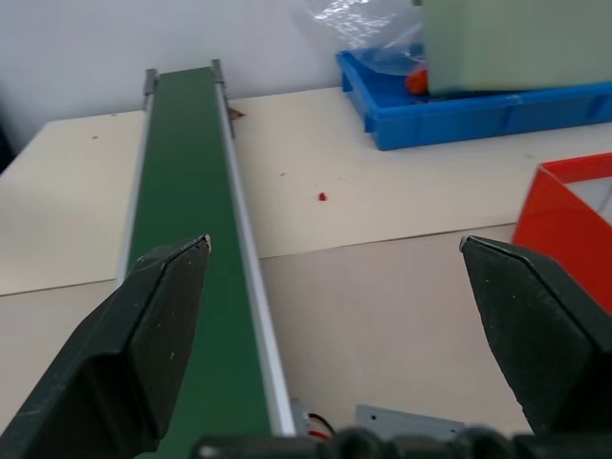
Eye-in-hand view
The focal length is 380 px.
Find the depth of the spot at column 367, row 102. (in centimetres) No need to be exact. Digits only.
47
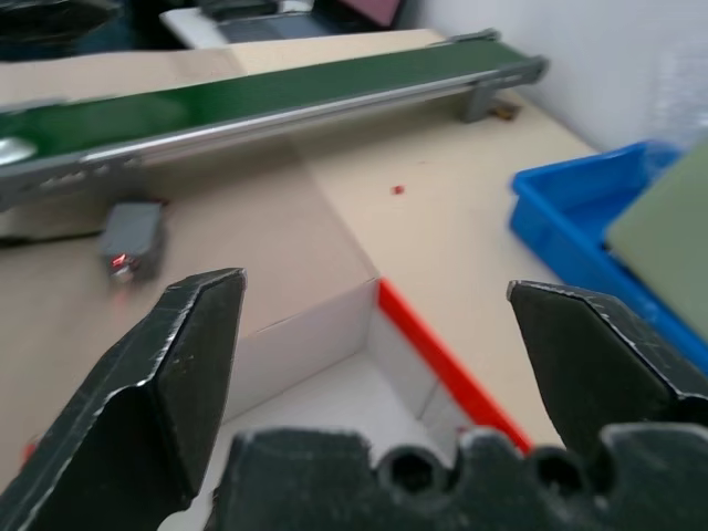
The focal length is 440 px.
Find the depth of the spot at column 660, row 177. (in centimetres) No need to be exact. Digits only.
33
